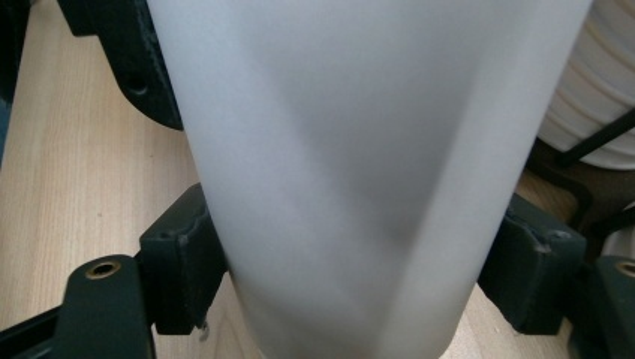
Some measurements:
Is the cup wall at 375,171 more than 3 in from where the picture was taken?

No.

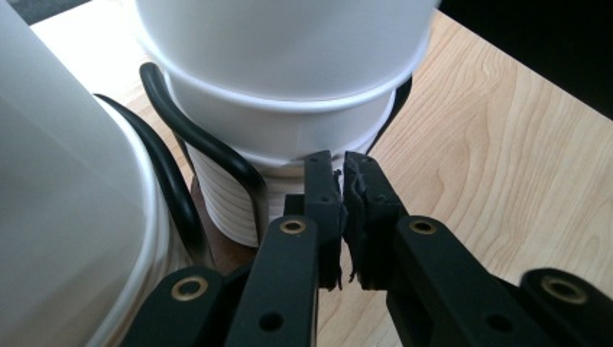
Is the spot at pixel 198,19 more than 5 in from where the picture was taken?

No.

